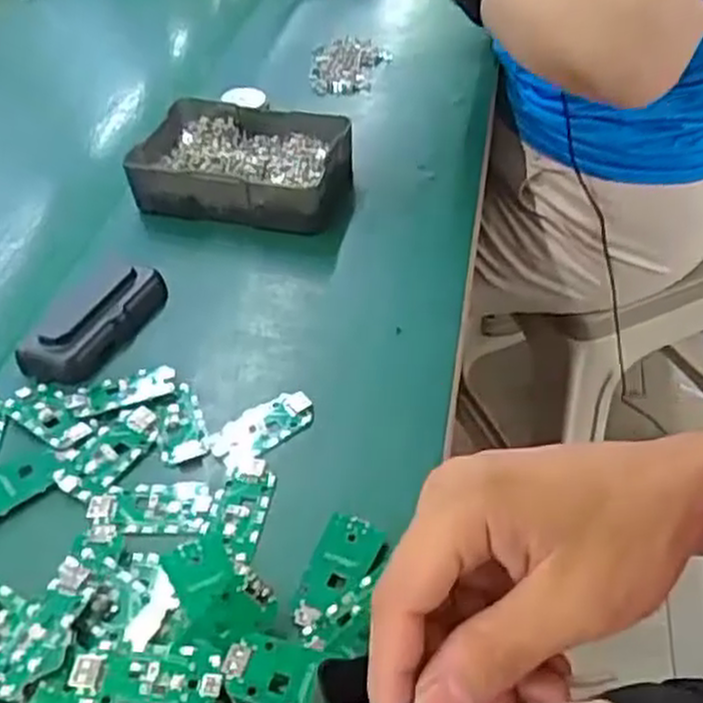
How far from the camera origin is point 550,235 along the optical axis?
0.826 meters

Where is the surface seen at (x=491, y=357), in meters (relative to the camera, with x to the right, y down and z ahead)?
(0.248, 0.009, 1.374)

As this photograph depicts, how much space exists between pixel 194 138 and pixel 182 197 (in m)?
0.088

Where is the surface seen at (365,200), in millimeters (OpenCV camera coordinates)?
(12, -130, 674)

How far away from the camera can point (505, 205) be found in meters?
0.827

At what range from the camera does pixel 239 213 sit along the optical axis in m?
0.631

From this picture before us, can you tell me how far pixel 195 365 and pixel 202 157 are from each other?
0.755 ft

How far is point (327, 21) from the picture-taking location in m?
0.937

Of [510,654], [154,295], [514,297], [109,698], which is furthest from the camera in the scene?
[514,297]

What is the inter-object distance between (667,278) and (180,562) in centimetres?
65.3

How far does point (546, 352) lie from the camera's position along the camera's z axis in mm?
1318

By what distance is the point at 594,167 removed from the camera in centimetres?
78.0

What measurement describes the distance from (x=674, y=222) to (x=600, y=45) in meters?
0.291

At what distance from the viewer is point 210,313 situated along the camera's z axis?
0.567 meters

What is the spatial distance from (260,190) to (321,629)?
13.46 inches

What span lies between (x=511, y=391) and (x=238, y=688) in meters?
1.070

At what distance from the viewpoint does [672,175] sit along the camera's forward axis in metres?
0.768

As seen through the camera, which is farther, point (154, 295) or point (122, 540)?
point (154, 295)

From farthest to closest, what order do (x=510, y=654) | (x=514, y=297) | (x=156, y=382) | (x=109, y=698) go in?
(x=514, y=297) → (x=156, y=382) → (x=109, y=698) → (x=510, y=654)

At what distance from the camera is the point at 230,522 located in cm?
44.2

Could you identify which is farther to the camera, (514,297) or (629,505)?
(514,297)

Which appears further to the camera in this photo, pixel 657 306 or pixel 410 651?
pixel 657 306

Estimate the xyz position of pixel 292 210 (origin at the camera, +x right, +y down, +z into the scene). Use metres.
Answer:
(-0.044, -0.109, 0.612)
